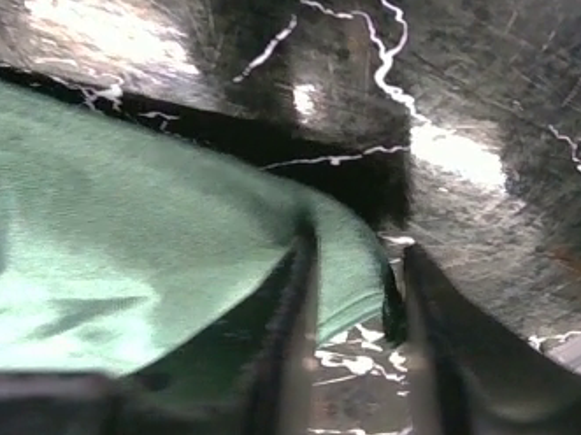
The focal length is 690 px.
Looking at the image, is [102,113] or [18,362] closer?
[102,113]

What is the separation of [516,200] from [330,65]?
0.058m

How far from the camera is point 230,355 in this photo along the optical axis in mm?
89

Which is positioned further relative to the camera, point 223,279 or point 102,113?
point 223,279

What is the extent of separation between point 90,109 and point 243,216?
0.121 ft

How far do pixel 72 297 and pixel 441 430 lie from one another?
96 millimetres

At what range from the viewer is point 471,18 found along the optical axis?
0.101 metres

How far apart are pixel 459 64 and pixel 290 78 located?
1.08 inches

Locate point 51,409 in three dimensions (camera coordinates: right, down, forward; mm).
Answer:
(-12, 10, 36)

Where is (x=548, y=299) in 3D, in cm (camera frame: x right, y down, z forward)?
(7.0, 2.2, 18.2)

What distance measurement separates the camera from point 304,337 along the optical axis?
0.373 feet

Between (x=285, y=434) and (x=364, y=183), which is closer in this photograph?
(x=285, y=434)

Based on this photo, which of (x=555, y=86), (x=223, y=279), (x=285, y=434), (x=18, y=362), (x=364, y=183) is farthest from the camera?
(x=18, y=362)

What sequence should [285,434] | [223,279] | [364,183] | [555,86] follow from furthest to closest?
[223,279], [364,183], [555,86], [285,434]

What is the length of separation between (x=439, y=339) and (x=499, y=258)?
77mm

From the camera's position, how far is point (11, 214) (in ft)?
0.424

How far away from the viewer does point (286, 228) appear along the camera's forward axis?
14.2 centimetres

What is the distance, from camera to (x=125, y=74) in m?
0.108

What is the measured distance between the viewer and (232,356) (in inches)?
3.48

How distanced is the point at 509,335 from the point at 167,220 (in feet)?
0.232

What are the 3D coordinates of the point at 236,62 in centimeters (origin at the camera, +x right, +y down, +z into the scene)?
(-0.8, -2.4, 10.7)

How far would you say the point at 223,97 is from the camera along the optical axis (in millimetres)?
113

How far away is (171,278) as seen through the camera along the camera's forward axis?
0.152 m
